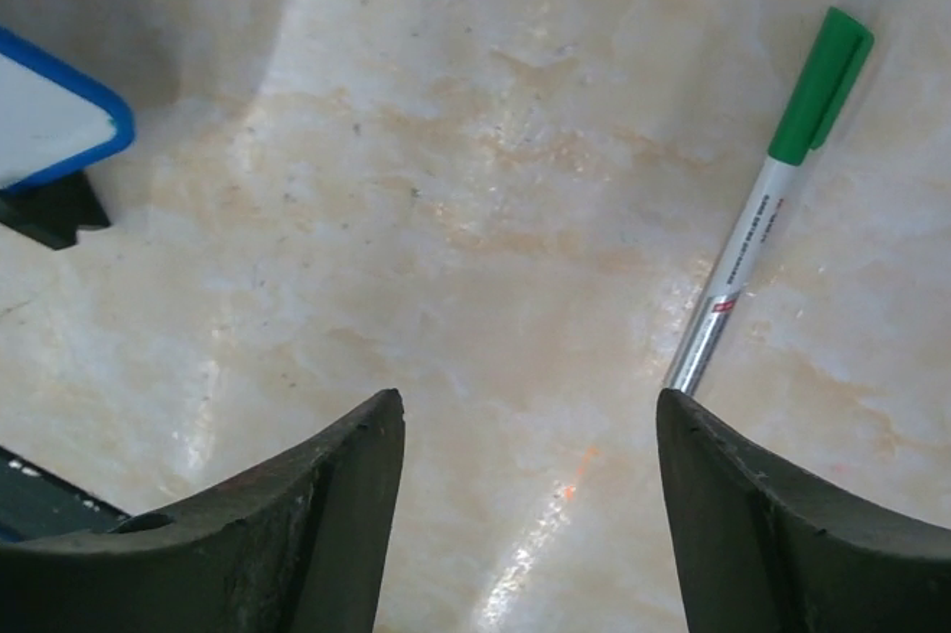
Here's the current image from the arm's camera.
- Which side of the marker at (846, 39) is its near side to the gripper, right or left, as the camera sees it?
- left
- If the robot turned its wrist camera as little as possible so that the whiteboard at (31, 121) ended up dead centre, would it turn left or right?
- left
